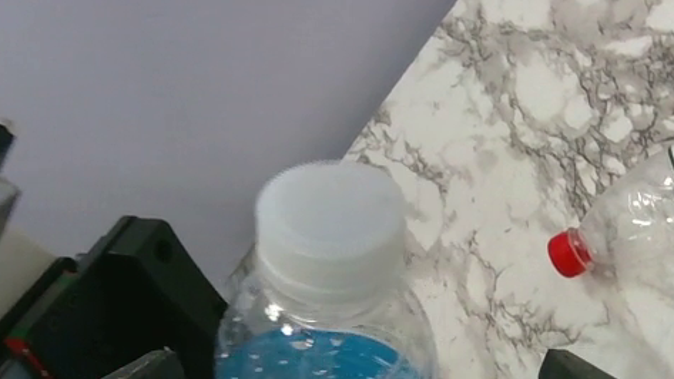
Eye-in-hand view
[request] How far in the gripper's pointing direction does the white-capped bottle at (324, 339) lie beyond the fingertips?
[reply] 0.005 metres.
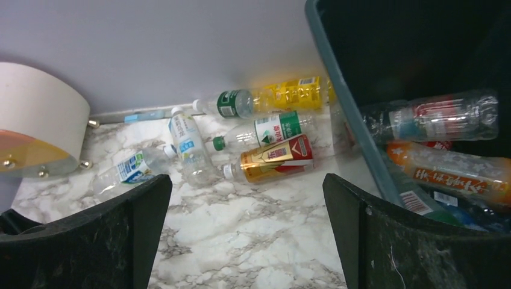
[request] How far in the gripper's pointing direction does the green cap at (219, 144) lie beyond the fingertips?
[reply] 0.292 metres.
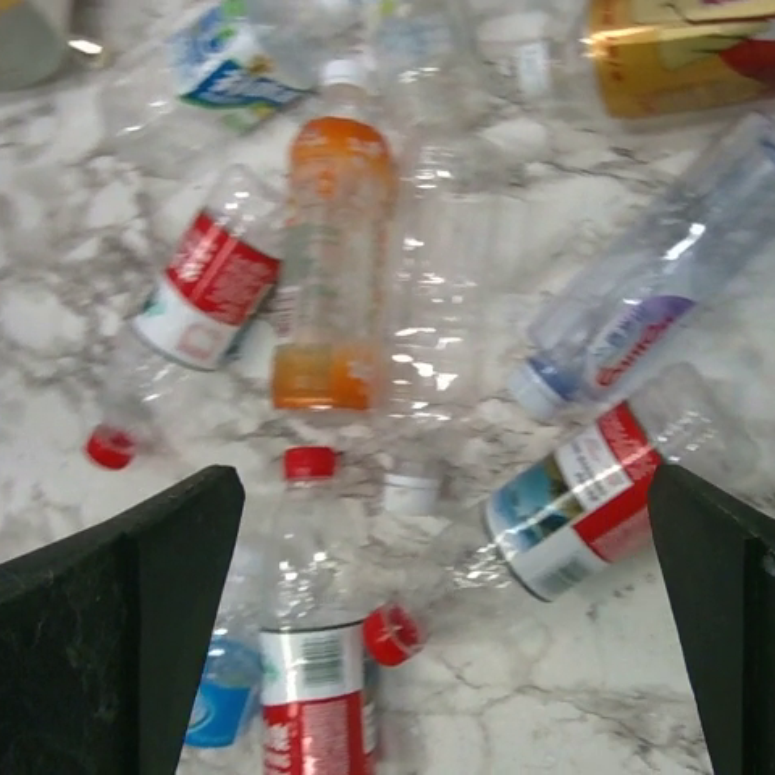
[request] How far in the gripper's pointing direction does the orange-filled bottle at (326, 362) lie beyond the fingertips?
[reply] 0.185 metres.
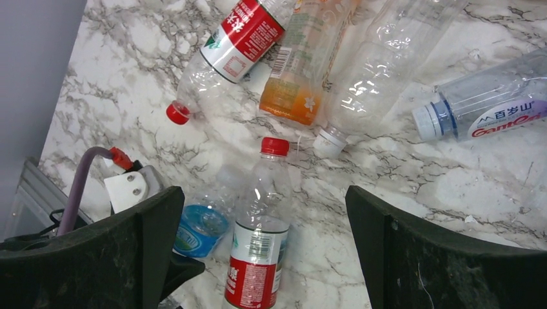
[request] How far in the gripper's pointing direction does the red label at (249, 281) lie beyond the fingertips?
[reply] 0.008 metres.
